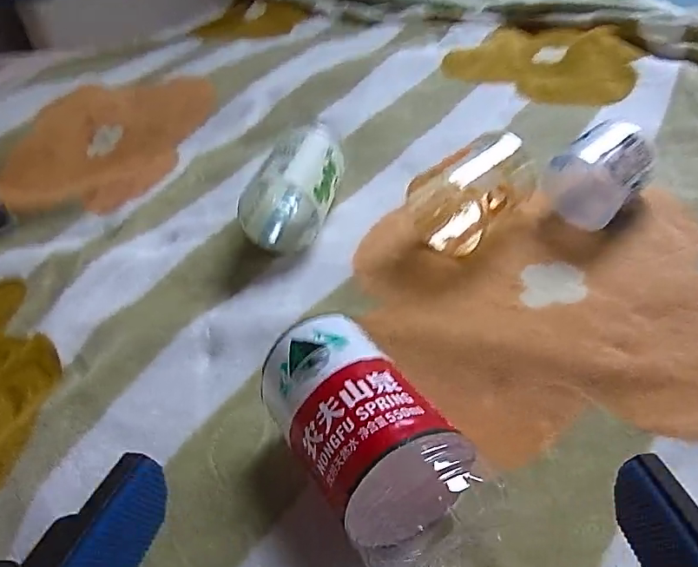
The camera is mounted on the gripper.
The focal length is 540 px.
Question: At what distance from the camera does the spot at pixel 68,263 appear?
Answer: approximately 42.1 cm

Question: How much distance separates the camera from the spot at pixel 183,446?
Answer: approximately 27.0 cm

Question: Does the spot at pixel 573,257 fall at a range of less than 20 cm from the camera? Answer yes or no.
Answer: no

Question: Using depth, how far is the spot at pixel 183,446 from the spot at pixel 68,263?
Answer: approximately 24.2 cm

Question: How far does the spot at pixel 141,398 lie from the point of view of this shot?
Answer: approximately 30.2 cm

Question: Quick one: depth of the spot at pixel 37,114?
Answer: approximately 58.0 cm

